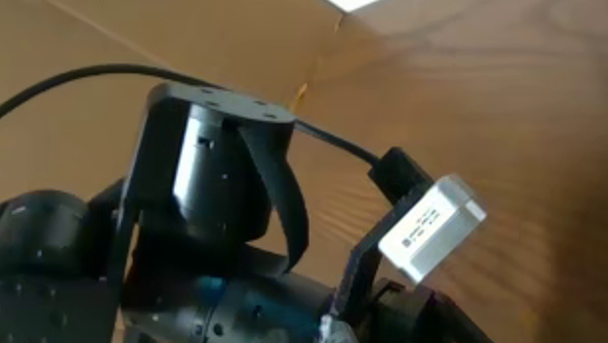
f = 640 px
Q: Can you tell how far point (x=460, y=286) is from the camera?
A) 24 cm
B) 169 cm
C) 47 cm
D) 89 cm
A: C
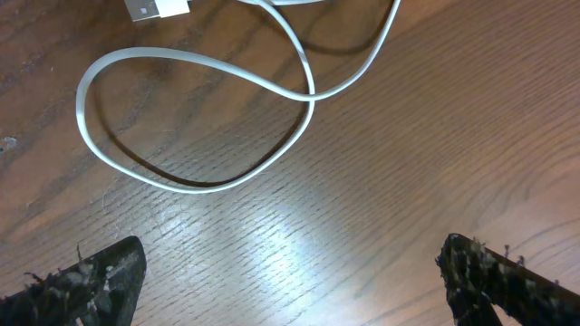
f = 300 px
Q: Can you tell how far point (x=74, y=221) is from the camera?
A) 6 cm
B) 27 cm
C) 16 cm
D) 9 cm
A: C
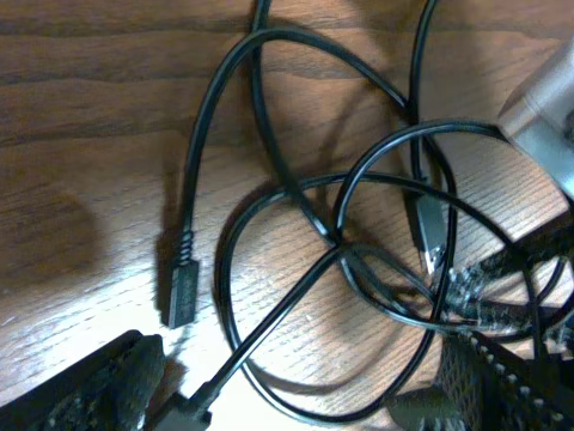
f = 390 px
Q: Can you tell how far point (x=394, y=269) is from the camera?
A) 10 cm
B) 30 cm
C) 6 cm
D) 17 cm
A: D
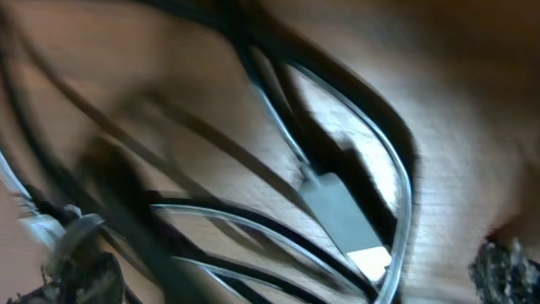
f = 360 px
Q: Can you tell how far point (x=109, y=296) is from the camera?
A) 15 cm
B) 9 cm
A: B
